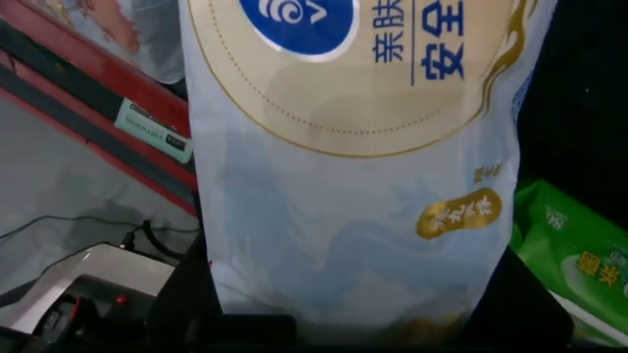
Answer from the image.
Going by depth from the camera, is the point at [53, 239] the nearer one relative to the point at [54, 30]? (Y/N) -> N
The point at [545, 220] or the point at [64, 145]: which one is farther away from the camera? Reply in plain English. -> Out of the point at [545, 220] and the point at [64, 145], the one further from the camera is the point at [64, 145].
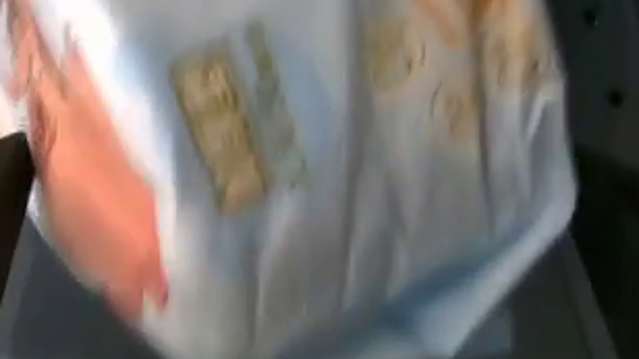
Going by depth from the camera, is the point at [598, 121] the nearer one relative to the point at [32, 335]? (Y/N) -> N
